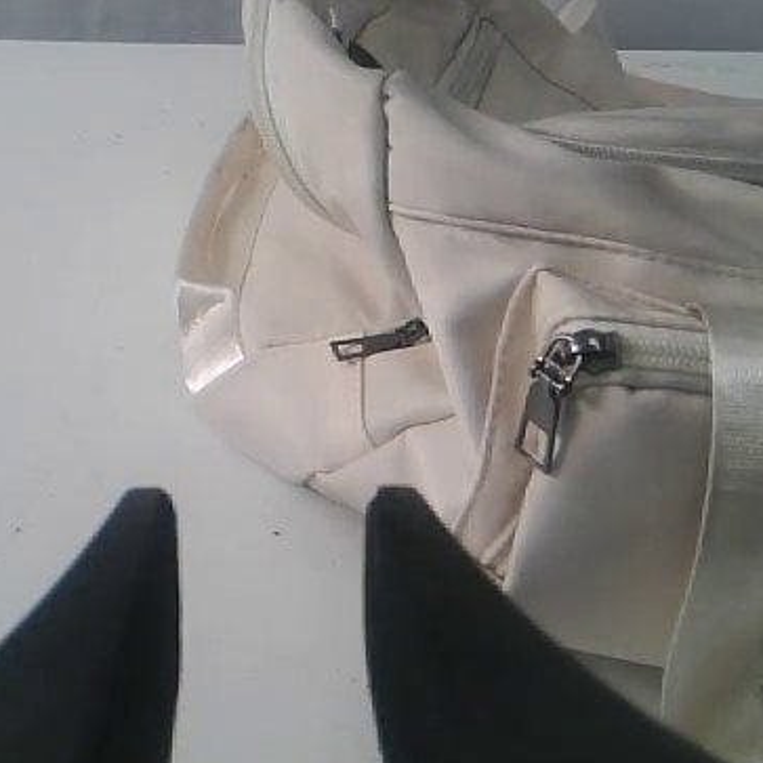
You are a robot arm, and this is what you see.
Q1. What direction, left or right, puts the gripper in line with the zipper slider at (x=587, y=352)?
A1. Right.

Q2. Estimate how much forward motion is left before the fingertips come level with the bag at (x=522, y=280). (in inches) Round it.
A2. 5 in.

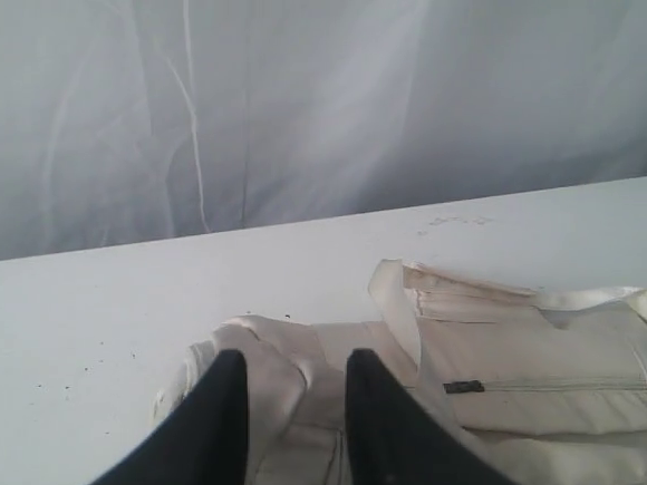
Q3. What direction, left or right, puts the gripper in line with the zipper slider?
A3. Right.

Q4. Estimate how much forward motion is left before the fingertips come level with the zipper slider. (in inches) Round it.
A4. 10 in.

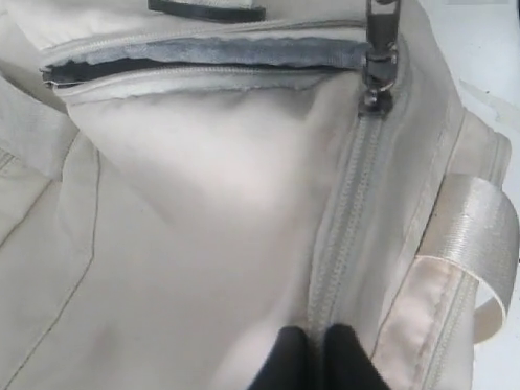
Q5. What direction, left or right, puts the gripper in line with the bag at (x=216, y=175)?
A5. Left.

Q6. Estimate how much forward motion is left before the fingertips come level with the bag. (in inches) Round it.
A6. 4 in.

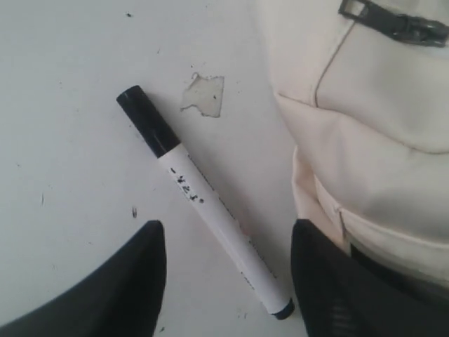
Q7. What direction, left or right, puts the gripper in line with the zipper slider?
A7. Right.

